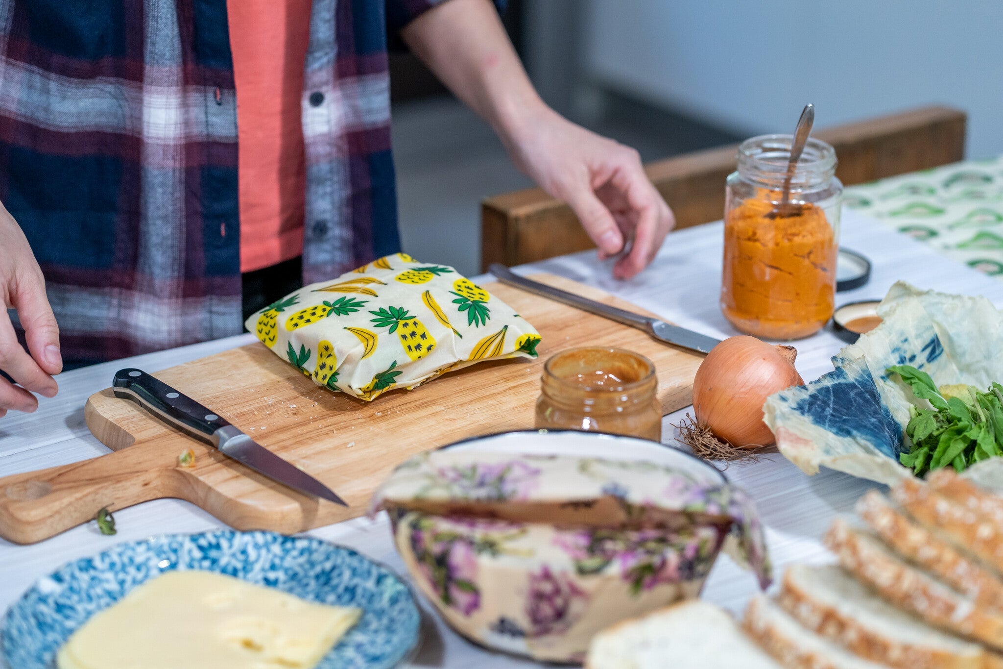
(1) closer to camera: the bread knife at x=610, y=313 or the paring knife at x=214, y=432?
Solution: paring knife
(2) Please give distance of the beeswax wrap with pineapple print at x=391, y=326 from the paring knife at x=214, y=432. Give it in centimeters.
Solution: 13.7
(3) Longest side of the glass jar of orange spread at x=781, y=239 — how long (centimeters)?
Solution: 13.4
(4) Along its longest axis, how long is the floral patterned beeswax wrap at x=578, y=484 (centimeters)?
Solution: 17.2
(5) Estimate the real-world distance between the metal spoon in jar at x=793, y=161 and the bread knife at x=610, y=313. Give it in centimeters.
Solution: 16.0
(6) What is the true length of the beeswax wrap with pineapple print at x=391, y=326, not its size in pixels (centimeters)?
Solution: 17.8
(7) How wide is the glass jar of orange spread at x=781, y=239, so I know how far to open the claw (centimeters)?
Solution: 7.4
